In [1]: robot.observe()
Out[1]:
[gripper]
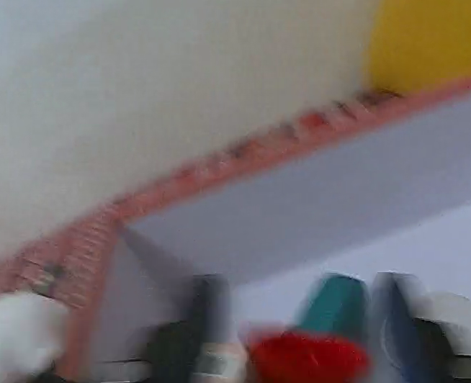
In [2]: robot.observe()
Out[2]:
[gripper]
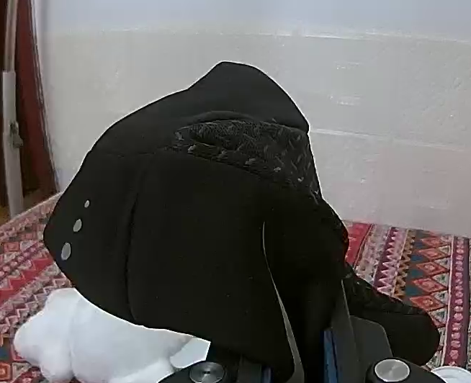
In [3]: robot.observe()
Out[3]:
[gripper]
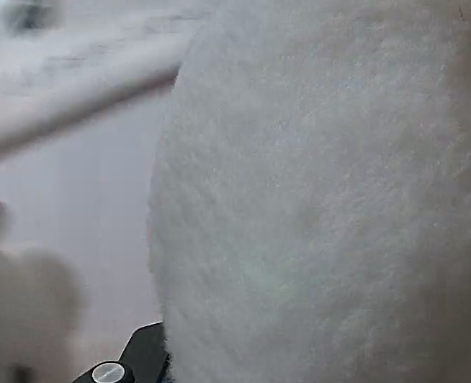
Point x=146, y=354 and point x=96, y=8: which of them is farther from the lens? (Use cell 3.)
point x=96, y=8
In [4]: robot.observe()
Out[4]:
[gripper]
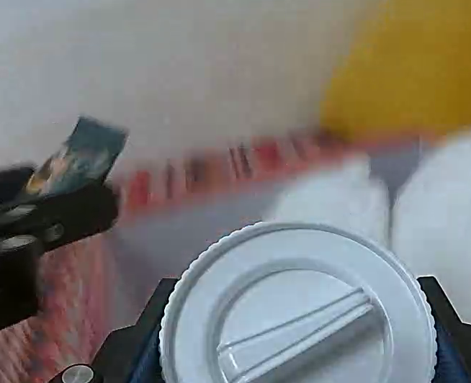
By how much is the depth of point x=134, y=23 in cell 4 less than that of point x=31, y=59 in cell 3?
0.185 m
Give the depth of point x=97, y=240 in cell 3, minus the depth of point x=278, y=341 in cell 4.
0.783 m
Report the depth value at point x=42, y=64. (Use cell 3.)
approximately 0.920 m
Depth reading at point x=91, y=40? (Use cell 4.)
approximately 0.746 m
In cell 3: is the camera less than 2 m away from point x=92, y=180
yes
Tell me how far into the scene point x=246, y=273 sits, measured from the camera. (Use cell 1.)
approximately 0.420 m
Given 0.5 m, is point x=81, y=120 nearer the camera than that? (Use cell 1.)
no
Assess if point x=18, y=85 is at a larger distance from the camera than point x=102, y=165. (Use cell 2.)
yes
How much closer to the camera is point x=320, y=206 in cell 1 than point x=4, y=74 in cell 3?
0.551 m
